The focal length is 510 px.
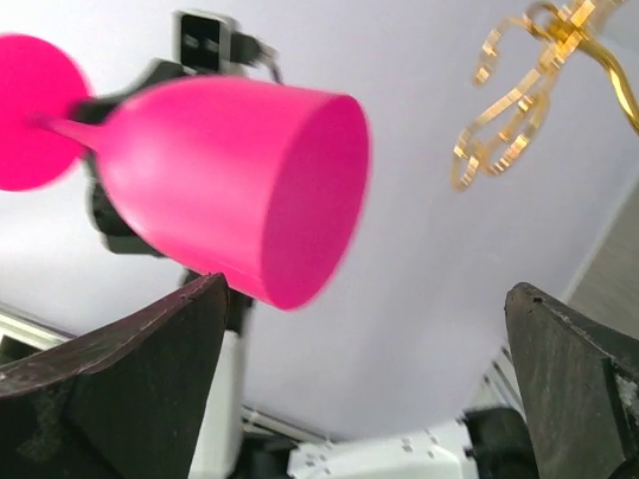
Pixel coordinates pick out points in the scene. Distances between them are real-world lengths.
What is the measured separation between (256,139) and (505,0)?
68.0cm

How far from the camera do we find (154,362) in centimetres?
10.6

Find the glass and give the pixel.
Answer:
(224, 185)

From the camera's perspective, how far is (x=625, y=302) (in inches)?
23.94

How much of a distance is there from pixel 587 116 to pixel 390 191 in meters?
0.32

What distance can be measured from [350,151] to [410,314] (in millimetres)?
661

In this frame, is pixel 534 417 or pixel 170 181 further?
pixel 170 181

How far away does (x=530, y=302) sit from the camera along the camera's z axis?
0.399 ft

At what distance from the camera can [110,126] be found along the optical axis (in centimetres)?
21.5

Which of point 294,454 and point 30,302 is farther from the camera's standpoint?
point 30,302

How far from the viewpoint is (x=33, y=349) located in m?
0.80

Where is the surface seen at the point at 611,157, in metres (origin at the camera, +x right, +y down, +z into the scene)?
(0.456, -0.129, 0.753)

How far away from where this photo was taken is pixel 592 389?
0.285 ft

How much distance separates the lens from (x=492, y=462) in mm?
495

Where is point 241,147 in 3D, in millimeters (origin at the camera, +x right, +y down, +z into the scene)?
(-25, -31, 174)

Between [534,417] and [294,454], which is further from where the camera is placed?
[294,454]

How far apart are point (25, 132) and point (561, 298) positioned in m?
0.72

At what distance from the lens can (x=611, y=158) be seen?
2.473 feet
